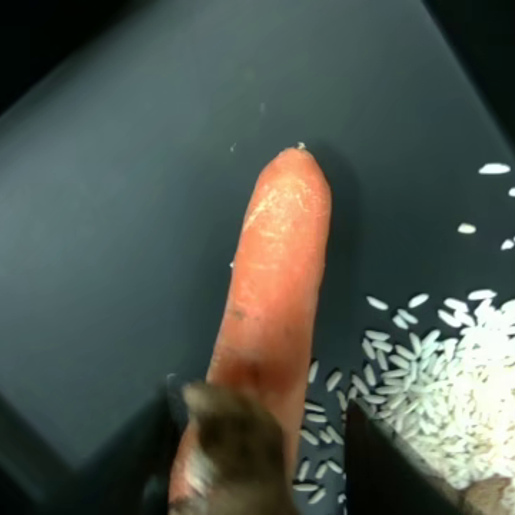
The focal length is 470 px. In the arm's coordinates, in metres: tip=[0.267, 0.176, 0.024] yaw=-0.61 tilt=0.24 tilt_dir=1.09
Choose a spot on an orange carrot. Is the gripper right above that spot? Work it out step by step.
Orange carrot: at (261, 359)
Going straight down, the gripper lands at: (255, 422)
Gap right in the image ≈ 0.000 m
Gap up in the image ≈ 0.014 m
Image right, in the arm's axes = (cos(yaw), sin(yaw)) = (cos(-0.61), sin(-0.61)) = (0.820, -0.573)
Image up, in the arm's axes = (-sin(yaw), cos(yaw)) = (0.573, 0.820)
Move = gap right × image right + gap up × image up = 0.000 × (0.820, -0.573) + 0.014 × (0.573, 0.820) = (0.008, 0.011) m
Goal = tip + move = (0.267, 0.176) + (0.008, 0.011) = (0.275, 0.187) m
Length of the move = √(0.008² + 0.011²) = 0.014 m
Lined up (within 0.02 m)? 0.014 < 0.02, so yes
